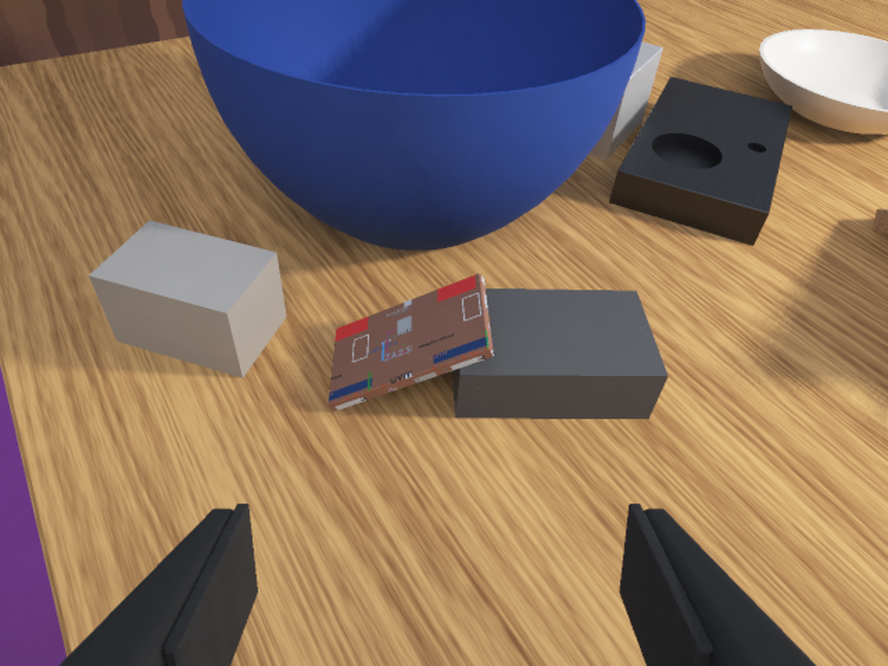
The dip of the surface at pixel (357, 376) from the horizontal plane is 29 deg.
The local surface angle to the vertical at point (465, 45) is 23 deg.
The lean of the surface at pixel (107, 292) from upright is 0 deg.
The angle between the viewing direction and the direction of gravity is 45 deg.
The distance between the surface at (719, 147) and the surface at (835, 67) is 224 mm.
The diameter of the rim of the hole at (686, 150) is 44 mm.
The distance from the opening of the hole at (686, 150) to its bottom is 8 mm.
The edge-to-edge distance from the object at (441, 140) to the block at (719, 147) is 35 mm.
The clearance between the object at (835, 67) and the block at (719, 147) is 9 mm.
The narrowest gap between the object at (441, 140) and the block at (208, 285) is 32 mm.
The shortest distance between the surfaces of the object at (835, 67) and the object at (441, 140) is 185 mm.
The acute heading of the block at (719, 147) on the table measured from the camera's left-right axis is 64 deg.
